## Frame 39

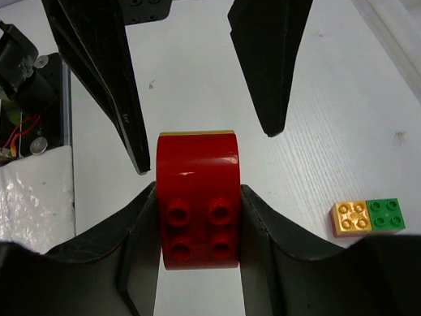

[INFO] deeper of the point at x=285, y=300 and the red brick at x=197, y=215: The red brick at x=197, y=215.
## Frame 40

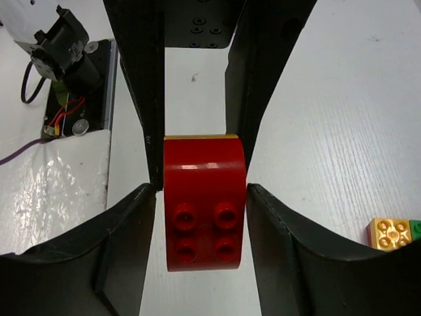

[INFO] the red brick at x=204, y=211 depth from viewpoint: 5.0 inches.
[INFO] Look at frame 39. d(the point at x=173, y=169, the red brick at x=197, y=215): 0.8 inches.
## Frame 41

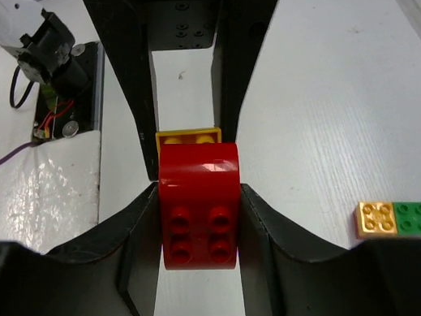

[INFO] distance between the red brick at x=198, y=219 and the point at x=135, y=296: 1.9 inches.
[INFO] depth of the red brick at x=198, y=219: 5.1 inches.
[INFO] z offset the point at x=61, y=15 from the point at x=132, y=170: 7.6 inches.
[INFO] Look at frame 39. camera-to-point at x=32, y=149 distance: 19.1 inches.
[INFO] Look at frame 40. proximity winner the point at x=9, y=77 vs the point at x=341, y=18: The point at x=341, y=18.
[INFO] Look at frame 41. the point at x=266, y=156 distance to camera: 16.5 inches.
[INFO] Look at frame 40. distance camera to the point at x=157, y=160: 5.7 inches.
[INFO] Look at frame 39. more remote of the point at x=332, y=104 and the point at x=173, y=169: The point at x=332, y=104.
